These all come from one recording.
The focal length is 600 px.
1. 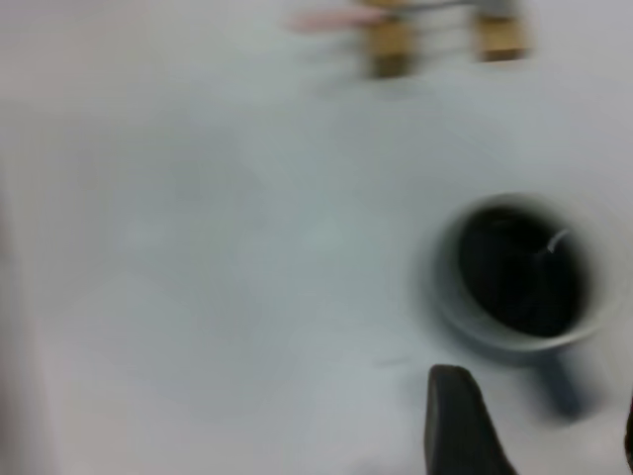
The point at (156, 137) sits 17.0 inches from the camera.
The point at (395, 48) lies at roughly 16.9 inches from the camera.
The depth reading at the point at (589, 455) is 14.3 inches.
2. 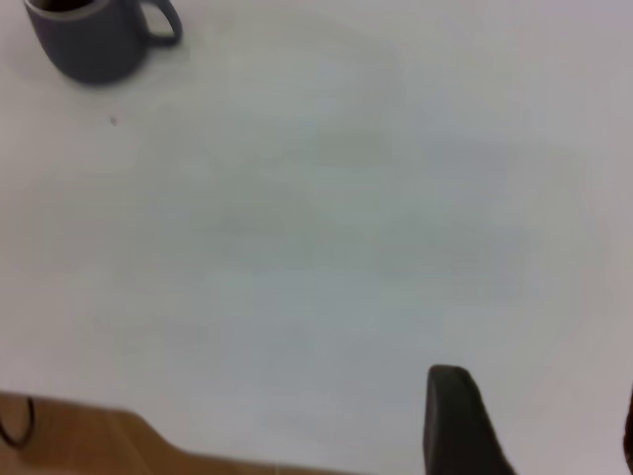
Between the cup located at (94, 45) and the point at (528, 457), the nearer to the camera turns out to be the point at (528, 457).
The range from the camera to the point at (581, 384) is 18.3 inches.
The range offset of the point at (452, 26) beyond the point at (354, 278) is 3.9 inches.
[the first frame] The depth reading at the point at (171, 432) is 15.4 inches.
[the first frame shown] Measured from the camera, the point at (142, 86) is 17.4 inches away.
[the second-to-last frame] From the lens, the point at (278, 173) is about 16.5 inches away.
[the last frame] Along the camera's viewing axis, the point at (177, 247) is 20.1 inches out.
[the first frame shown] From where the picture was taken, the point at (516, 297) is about 14.9 inches away.
